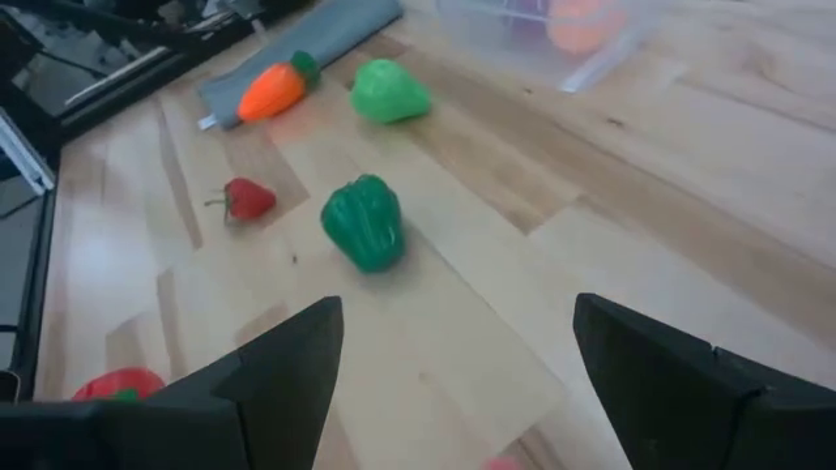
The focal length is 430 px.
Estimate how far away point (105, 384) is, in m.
0.22
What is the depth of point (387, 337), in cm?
23.2
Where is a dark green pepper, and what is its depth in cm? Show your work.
Location: (361, 210)
Endpoints: (338, 190), (400, 256)
Size in the image = √((400 - 338)² + (256 - 190)²) = 91 px
True size ≈ 5.3 cm
Distance = focal length × true size / size in the image = 430 × 5.3 / 91 = 25.0 cm
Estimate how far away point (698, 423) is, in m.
0.07
